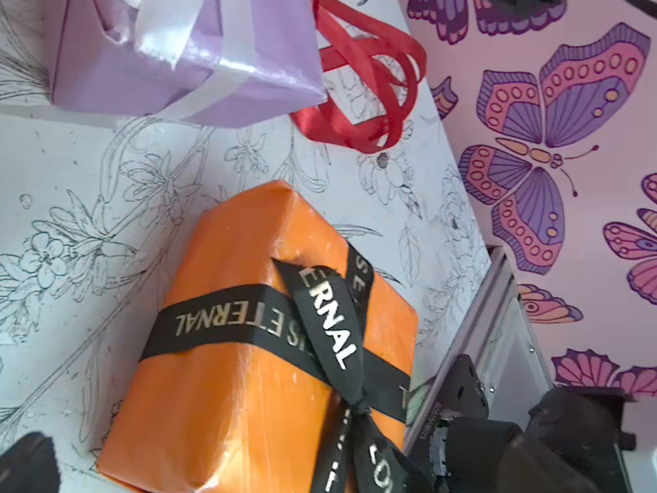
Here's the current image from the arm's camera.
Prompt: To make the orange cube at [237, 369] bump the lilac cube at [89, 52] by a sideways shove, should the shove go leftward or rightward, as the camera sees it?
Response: Leftward.

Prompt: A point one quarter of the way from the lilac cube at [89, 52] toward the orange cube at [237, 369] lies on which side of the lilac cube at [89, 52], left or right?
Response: Right.

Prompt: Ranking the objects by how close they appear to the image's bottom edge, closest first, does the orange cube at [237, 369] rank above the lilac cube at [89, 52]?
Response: Yes.

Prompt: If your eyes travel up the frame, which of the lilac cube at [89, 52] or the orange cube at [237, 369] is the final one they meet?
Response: The lilac cube.

